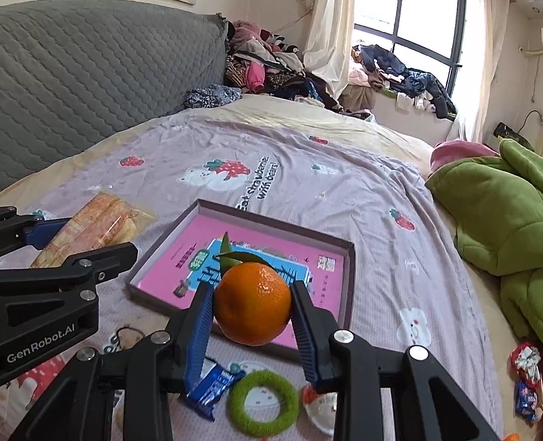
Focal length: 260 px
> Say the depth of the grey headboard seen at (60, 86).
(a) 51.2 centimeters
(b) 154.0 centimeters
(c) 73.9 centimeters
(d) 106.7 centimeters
(a) 51.2 centimeters
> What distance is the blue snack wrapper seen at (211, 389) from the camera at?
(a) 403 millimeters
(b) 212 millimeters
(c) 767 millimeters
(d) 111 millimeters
(b) 212 millimeters
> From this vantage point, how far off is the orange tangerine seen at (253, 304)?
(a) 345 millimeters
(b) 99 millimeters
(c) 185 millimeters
(b) 99 millimeters
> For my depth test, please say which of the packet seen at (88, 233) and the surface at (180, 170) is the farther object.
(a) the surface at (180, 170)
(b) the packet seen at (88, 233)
(a) the surface at (180, 170)
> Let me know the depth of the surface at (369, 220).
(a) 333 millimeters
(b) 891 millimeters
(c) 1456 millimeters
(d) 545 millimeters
(d) 545 millimeters
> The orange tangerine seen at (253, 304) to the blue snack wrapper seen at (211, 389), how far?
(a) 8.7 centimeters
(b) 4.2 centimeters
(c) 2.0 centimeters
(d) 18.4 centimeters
(d) 18.4 centimeters
